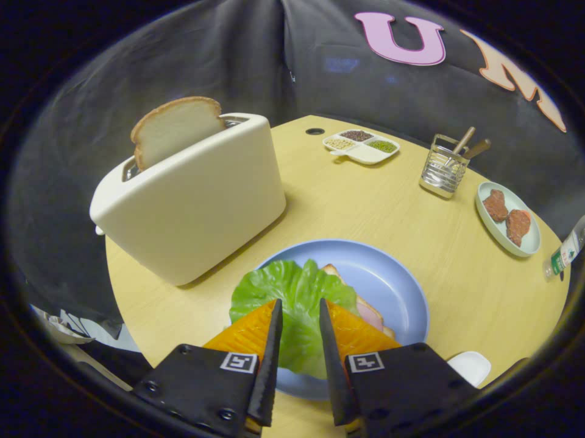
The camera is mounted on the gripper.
Subtracting the depth of the spot at [365, 271] from that of the spot at [311, 166] gives 19.2 cm.
As the crow flies, the spot at [451, 135] to the spot at [365, 271] is 57.5 cm.
A straight line from the spot at [329, 336] to the spot at [311, 166] would be 38.2 cm long.
The spot at [372, 231] appears at a camera distance of 28.1 cm.
For the spot at [439, 302] versus the spot at [329, 336], the deeper object is the spot at [439, 302].
From the lens, the spot at [178, 184] is about 15.4 cm away.
